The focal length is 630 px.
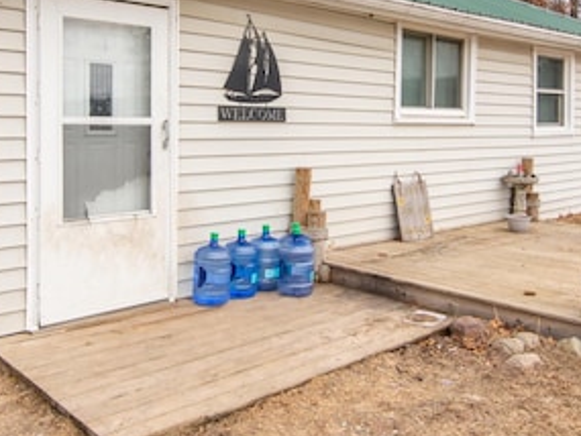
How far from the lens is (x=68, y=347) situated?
12.4 ft

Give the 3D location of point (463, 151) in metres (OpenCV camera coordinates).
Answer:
(1.99, -0.77, 7.14)

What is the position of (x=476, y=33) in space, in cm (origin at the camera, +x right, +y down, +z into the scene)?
(210, -209, 686)

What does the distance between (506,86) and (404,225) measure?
2.56m

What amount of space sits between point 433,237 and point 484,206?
132cm

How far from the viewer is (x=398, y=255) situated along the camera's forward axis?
18.7ft

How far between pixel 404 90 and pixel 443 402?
3.81 m

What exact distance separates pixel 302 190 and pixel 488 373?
220cm

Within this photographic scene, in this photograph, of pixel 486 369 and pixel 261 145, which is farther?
pixel 261 145

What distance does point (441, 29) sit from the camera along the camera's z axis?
651 cm

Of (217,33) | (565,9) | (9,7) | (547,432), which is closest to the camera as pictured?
(547,432)

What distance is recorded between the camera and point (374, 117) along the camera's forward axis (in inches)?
237

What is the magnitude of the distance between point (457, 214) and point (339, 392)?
13.9 ft

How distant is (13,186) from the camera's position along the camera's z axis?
3785mm

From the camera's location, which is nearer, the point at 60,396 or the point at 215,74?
the point at 60,396

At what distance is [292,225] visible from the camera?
16.1 feet

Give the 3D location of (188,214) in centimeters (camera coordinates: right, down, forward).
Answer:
(-74, -4, 465)

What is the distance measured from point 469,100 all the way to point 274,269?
346cm

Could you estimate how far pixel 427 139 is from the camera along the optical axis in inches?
262

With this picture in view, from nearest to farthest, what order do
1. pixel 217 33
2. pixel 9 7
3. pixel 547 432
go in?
pixel 547 432
pixel 9 7
pixel 217 33

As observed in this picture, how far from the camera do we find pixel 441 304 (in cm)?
455

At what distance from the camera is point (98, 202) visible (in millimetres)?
4193

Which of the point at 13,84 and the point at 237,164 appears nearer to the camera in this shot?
the point at 13,84
